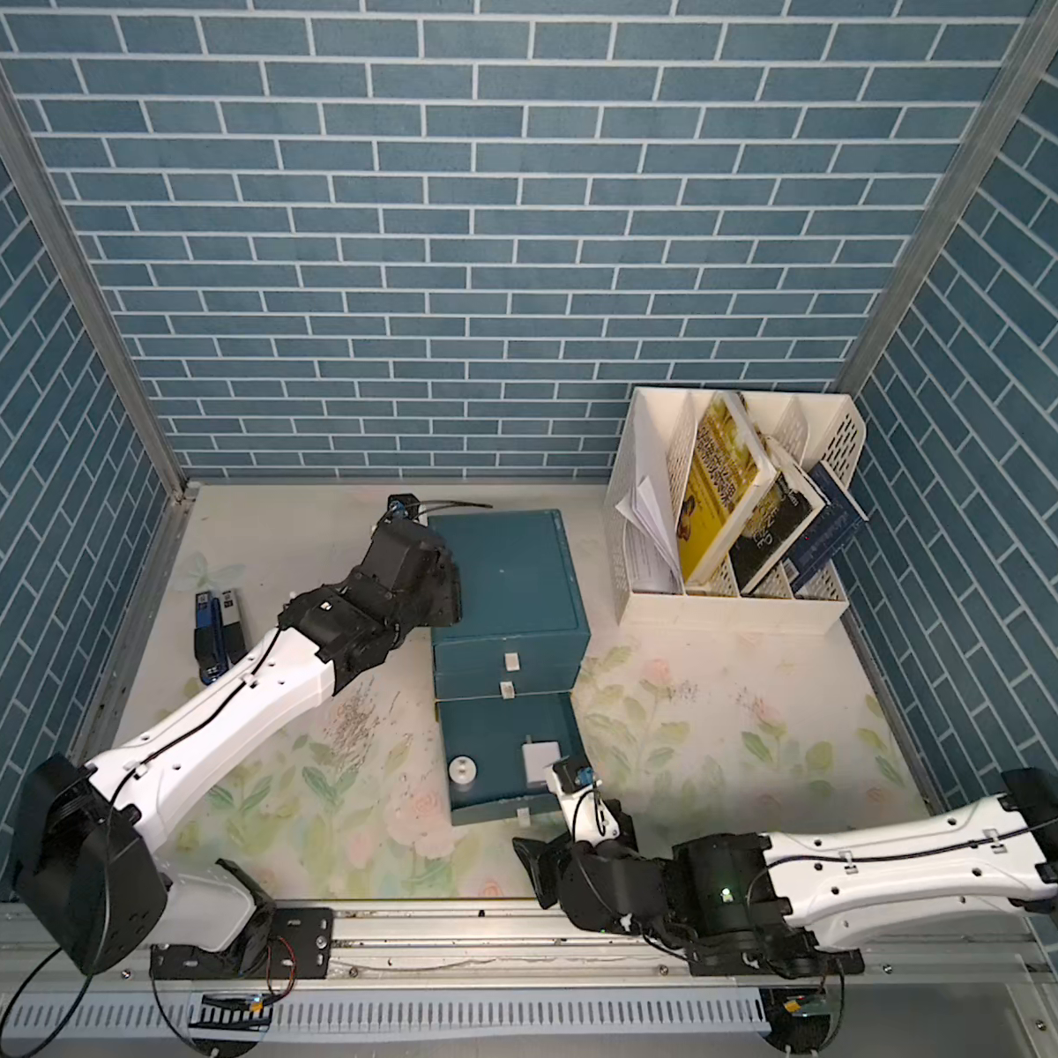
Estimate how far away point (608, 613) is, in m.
1.060
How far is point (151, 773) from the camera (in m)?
0.434
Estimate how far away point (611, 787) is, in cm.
86.0
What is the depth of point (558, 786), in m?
0.664
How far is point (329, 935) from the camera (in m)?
0.754
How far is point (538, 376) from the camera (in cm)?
109.1
